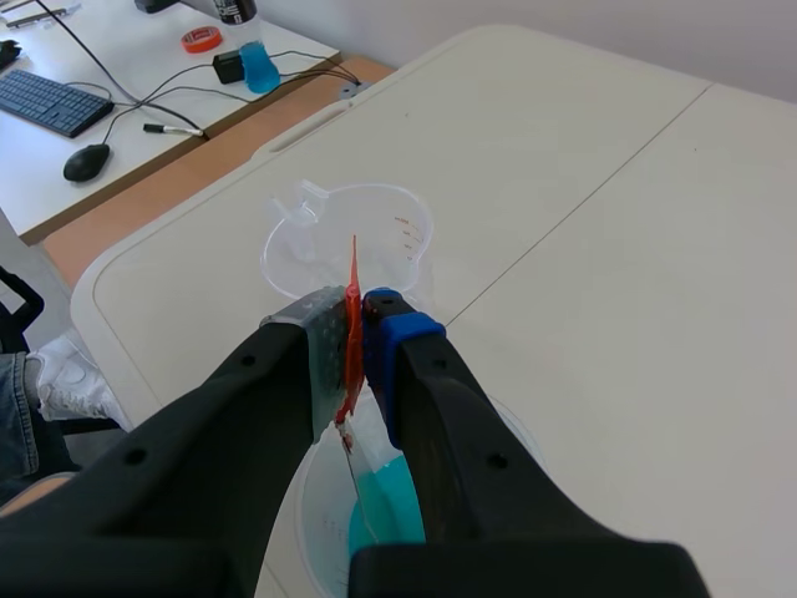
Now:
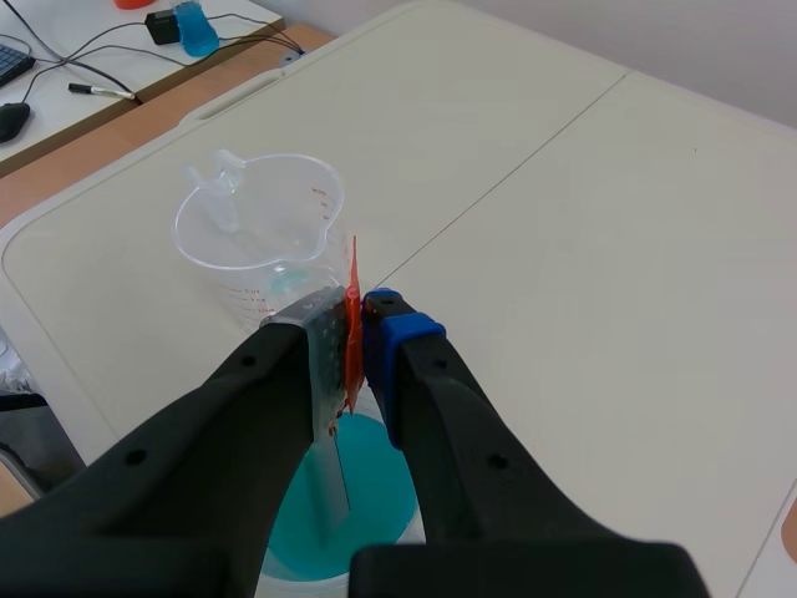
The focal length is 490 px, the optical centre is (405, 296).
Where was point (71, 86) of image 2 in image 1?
[146, 126]
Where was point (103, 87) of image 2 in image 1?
[175, 126]
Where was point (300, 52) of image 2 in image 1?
[357, 84]
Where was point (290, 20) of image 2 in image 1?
[347, 53]
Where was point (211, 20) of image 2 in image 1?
[272, 58]
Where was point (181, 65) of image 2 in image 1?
[245, 101]
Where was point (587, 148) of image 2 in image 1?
[671, 167]
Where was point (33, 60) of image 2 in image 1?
[112, 104]
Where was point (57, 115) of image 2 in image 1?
[133, 153]
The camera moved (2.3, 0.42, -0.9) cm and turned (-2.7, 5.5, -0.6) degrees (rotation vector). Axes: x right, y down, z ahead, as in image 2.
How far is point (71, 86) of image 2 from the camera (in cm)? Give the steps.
Same point in image 1: (146, 126)
Lens distortion: small
Corrected for the turn = (146, 126) rotated by (2.7, -5.5, 0.6) degrees = (79, 85)
Disparity in x = 79 - 71 = 8 px, too small to triangulate
Depth by eye ~ 87.8 cm
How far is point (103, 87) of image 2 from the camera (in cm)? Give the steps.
Same point in image 1: (175, 126)
Lens distortion: small
Corrected for the turn = (175, 126) rotated by (2.7, -5.5, 0.6) degrees = (112, 87)
Disparity in x = 112 - 103 = 9 px, too small to triangulate
Depth by eye ~ 87.8 cm
